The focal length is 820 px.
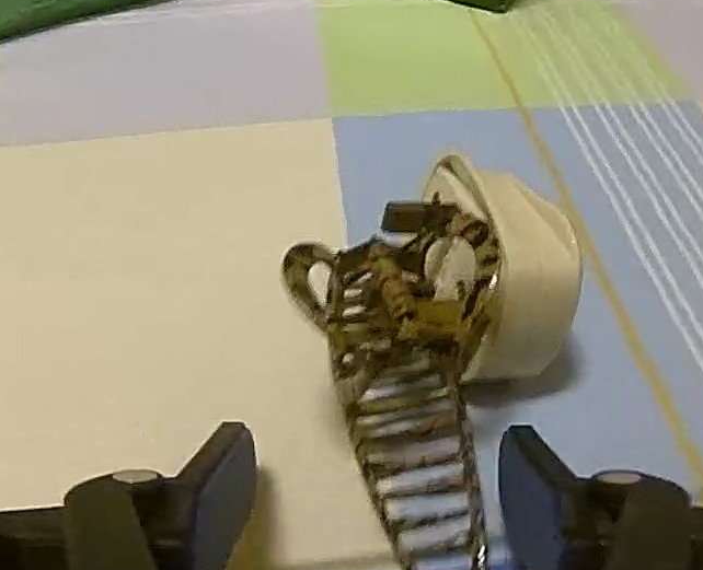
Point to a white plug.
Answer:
(518, 280)

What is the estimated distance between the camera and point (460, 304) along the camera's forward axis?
6.55 inches

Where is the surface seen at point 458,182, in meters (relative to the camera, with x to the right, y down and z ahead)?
(0.025, -0.024, 0.188)

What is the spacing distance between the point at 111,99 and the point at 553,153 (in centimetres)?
16.3

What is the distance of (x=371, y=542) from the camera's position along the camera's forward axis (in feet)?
0.537

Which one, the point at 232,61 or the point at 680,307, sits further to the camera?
the point at 232,61

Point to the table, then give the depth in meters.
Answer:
[53,291], 0.217 meters

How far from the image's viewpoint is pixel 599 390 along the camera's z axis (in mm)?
195

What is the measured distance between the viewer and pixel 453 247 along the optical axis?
0.566 ft

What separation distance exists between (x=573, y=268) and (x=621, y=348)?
0.045 metres

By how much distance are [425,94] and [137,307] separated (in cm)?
14.3

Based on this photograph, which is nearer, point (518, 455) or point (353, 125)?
point (518, 455)

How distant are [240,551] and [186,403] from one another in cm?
4.2

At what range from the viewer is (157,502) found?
0.348 ft

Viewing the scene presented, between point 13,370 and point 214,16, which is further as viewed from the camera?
point 214,16

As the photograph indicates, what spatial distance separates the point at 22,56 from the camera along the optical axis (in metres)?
0.318

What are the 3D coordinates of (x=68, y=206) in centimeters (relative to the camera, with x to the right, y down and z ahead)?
(-8.9, -2.4, 24.5)

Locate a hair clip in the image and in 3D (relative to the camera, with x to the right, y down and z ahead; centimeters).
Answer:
[403, 390], at (1.0, 2.1, 16.5)

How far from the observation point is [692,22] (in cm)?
36.2

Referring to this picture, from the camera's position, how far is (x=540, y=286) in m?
0.169
